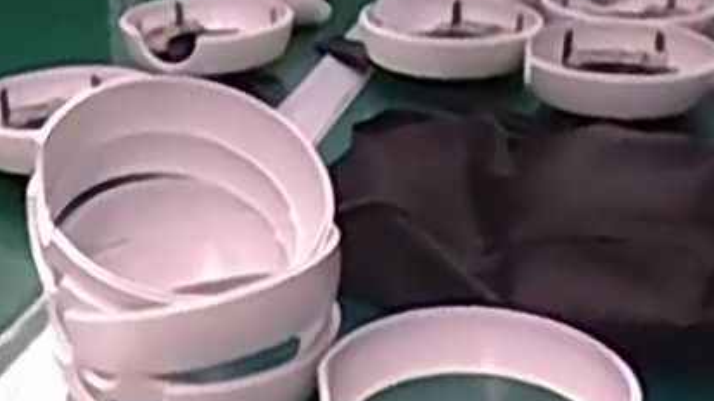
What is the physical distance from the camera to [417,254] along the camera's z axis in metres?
0.601

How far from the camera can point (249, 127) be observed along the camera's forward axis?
0.578 m

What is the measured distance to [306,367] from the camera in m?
0.530

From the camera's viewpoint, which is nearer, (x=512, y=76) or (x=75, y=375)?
(x=75, y=375)

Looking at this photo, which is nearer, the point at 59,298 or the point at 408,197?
the point at 59,298

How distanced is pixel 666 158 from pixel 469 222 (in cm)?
9.8

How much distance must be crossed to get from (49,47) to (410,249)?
0.862 meters

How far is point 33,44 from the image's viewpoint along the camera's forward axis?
1.359 m

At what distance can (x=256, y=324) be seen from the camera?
0.491m

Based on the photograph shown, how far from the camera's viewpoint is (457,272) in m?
0.594

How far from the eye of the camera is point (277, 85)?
97.8 centimetres

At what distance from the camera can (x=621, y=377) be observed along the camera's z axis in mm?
526

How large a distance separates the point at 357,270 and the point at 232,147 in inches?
3.39

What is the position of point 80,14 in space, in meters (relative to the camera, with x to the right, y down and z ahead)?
(-0.287, -0.193, 1.398)

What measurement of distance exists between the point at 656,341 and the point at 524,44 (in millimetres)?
368

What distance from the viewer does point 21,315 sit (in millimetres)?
604

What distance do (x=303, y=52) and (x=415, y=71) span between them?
0.134m

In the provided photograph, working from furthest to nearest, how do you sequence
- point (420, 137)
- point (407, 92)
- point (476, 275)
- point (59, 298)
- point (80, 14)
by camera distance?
point (80, 14) > point (407, 92) > point (420, 137) > point (476, 275) > point (59, 298)

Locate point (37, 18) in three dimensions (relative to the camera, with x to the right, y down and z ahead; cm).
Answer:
(-32.3, -18.4, 135.8)

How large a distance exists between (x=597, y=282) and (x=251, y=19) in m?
0.469

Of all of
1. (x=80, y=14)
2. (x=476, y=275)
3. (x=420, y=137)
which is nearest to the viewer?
(x=476, y=275)

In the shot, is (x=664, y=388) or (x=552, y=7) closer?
(x=664, y=388)

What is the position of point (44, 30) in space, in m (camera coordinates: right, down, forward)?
(-0.317, -0.173, 1.364)
